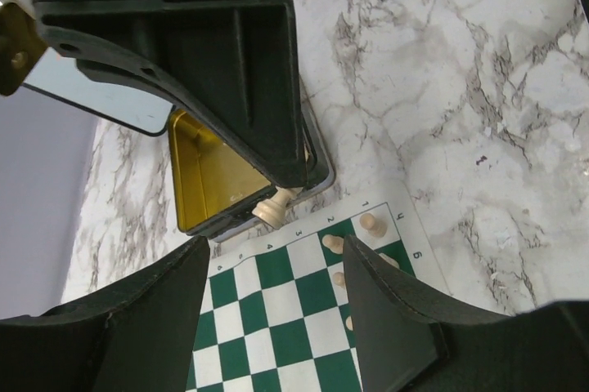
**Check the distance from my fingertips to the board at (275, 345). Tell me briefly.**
Roughly 22.5 centimeters.

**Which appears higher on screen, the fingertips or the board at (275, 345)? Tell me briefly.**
The fingertips are higher in the photo.

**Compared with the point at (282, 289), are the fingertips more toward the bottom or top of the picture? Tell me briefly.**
The fingertips are closer to the top edge than the point at (282, 289).

